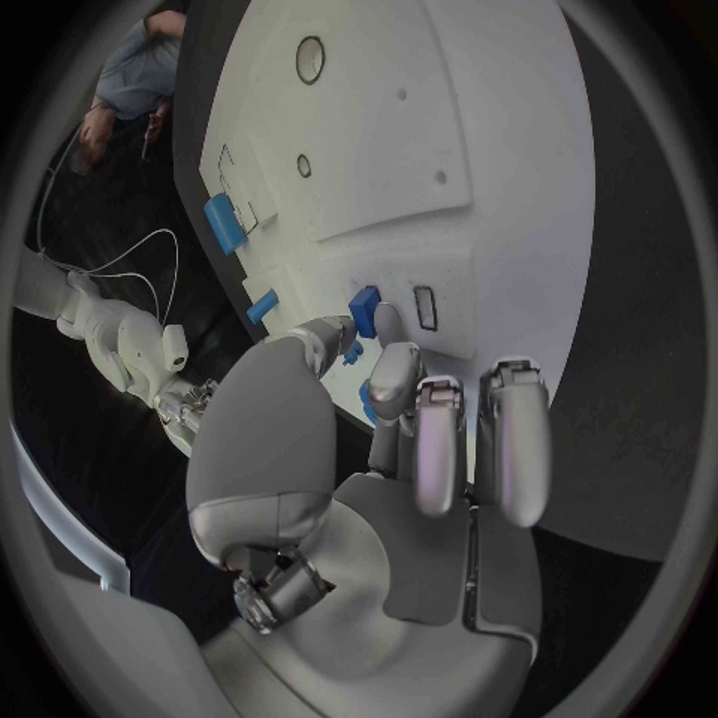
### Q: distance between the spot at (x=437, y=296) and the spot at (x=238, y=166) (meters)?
0.174 m

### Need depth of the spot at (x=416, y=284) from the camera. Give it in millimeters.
105 mm

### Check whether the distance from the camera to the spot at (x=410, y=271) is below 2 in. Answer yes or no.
no

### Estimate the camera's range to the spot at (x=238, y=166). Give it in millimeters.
121 mm

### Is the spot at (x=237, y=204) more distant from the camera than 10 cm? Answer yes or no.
yes

